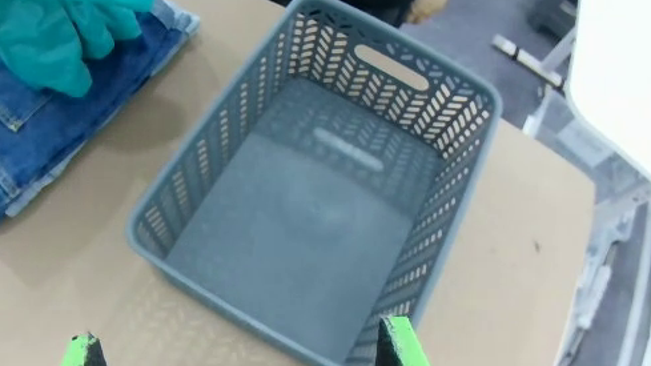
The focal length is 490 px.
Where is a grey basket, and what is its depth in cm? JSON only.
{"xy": [306, 210], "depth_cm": 49.2}
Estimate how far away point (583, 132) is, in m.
1.533
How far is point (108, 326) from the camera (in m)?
0.439
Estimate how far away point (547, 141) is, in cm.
161.8
